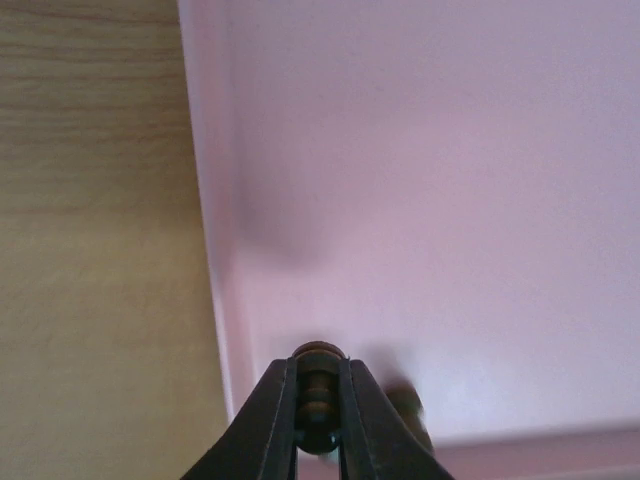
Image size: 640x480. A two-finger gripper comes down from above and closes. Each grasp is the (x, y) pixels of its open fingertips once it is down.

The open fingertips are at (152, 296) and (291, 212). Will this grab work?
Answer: Yes

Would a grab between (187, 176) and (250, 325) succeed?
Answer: No

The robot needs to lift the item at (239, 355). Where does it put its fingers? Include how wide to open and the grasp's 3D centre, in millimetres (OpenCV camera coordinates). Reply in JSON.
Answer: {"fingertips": [[176, 262], [268, 254]], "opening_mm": 28, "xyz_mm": [-28, 5, 120]}

